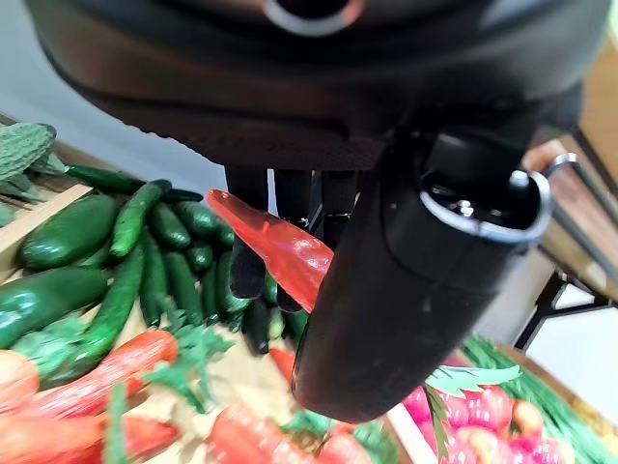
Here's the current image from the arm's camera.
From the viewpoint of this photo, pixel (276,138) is 6 centimetres away.
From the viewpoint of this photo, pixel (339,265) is 7 centimetres away.
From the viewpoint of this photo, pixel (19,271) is 27 centimetres away.
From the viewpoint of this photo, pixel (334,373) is 8 centimetres away.
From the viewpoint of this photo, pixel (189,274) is 41 centimetres away.
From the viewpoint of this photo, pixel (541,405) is 60 centimetres away.
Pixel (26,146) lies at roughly 36 centimetres from the camera.
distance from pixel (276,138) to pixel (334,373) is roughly 6 centimetres
